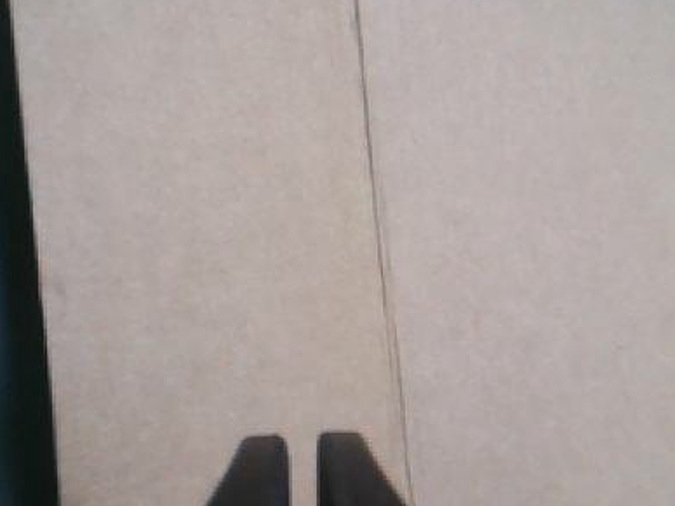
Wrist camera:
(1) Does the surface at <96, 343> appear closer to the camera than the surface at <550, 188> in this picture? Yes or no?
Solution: yes
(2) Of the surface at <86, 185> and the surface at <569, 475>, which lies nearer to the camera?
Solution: the surface at <86, 185>
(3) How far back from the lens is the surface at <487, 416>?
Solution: 25.4 cm
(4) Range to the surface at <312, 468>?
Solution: 22.0 cm
